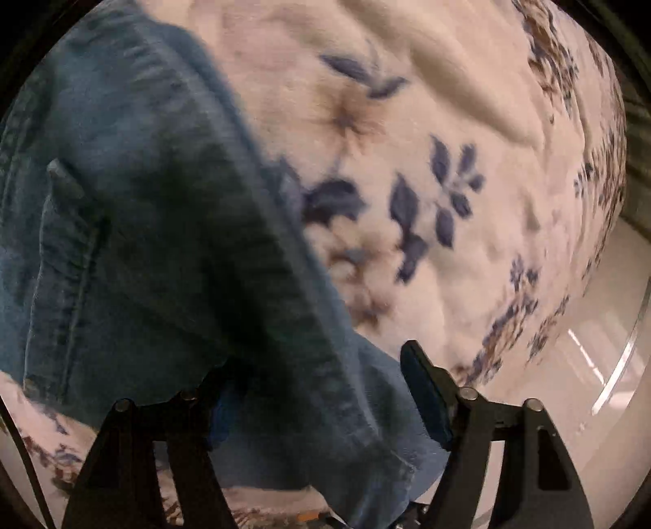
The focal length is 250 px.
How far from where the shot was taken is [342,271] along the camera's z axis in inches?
4.69

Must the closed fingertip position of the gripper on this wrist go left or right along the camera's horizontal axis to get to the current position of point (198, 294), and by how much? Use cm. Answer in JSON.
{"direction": "left", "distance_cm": 4.9}

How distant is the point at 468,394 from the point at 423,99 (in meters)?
0.13

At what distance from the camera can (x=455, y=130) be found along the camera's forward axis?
0.342ft

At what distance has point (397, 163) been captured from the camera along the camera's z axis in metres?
0.10

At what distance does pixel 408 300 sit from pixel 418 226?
45 millimetres

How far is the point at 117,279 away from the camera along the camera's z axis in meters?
0.07

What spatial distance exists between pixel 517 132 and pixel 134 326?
0.26m

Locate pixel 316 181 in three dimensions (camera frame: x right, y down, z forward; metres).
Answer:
(-0.004, -0.039, 0.095)

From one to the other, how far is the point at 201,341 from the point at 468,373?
11.42 inches

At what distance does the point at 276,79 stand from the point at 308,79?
1.2 centimetres

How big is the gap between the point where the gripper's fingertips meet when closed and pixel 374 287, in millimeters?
39

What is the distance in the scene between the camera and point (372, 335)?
14.2cm

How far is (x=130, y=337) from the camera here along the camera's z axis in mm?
83

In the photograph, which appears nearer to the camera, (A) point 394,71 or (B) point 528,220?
(A) point 394,71

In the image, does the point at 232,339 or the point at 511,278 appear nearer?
the point at 232,339

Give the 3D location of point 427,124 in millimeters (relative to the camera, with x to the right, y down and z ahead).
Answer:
(49, -75, 98)

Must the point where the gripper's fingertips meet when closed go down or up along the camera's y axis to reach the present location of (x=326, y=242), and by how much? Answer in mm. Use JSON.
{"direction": "up", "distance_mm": 51}

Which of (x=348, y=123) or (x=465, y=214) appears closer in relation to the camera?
(x=348, y=123)

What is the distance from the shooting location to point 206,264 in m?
0.08

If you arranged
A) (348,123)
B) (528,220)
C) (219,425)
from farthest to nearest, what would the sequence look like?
(528,220)
(348,123)
(219,425)

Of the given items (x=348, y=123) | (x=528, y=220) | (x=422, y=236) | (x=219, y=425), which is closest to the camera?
(x=219, y=425)

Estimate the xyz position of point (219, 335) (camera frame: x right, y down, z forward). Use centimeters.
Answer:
(-4.6, 2.4, 9.6)

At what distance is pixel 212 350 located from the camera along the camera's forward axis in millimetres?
98

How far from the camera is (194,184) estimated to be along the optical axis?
68 mm

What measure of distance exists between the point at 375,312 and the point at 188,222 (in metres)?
0.10

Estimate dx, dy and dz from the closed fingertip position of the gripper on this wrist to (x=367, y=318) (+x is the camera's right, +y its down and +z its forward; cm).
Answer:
(2.3, -1.2, 0.6)
